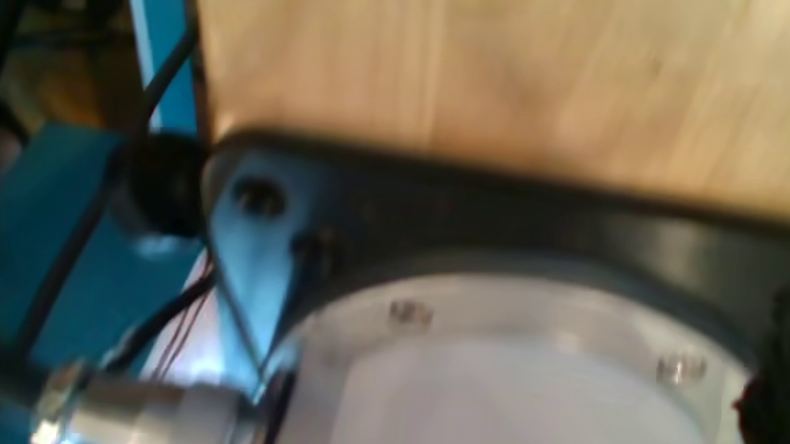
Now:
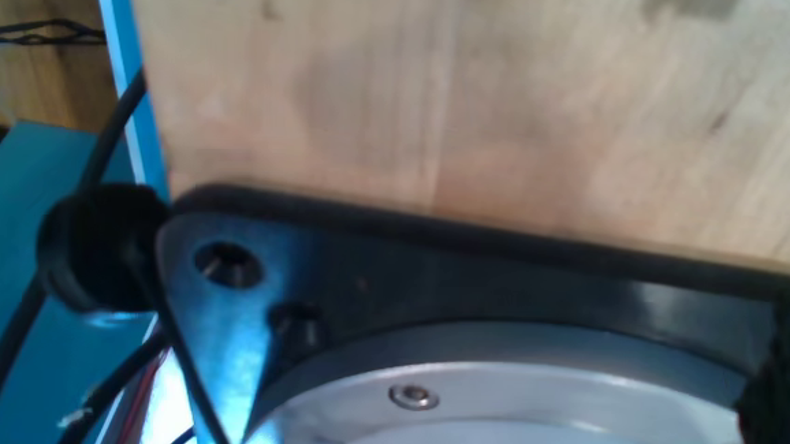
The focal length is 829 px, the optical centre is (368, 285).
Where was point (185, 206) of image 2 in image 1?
[226, 144]
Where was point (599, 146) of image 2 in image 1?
[563, 90]
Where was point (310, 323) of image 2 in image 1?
[327, 248]
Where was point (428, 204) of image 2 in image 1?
[425, 143]
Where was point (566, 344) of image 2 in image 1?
[536, 256]
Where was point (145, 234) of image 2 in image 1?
[191, 171]
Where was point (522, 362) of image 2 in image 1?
[500, 271]
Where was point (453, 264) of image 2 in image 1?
[445, 193]
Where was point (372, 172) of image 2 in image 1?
[380, 114]
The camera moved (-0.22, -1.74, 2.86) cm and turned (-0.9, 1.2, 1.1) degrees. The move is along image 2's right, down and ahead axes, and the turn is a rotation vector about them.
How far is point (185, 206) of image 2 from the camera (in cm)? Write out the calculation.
In image 1: (226, 144)
Lens distortion: small
With the camera's turn undone = (226, 144) rotated by (0.9, -1.2, -1.1) degrees = (205, 133)
Shift in y = 133 - 206 = -73 px
Pixels from centre = 133 - 285 = -152 px
Depth = (focal length * move down - pixels from centre * move ahead) / shift = (829 * (-1.74) - (-152) * 2.86) / (-73) = (-1442.46 - (-434.72)) / (-73) = -1007.74 / (-73) = 13.8 cm
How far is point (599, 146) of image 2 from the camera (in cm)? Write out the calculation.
In image 1: (563, 90)
Lens distortion: small
With the camera's turn undone = (563, 90) rotated by (0.9, -1.2, -1.1) degrees = (542, 74)
Shift in y = 74 - 146 = -72 px
Pixels from centre = 74 - 285 = -211 px
Depth = (focal length * move down - pixels from centre * move ahead) / shift = (829 * (-1.74) - (-211) * 2.86) / (-72) = (-1442.46 - (-603.46)) / (-72) = -839 / (-72) = 11.7 cm
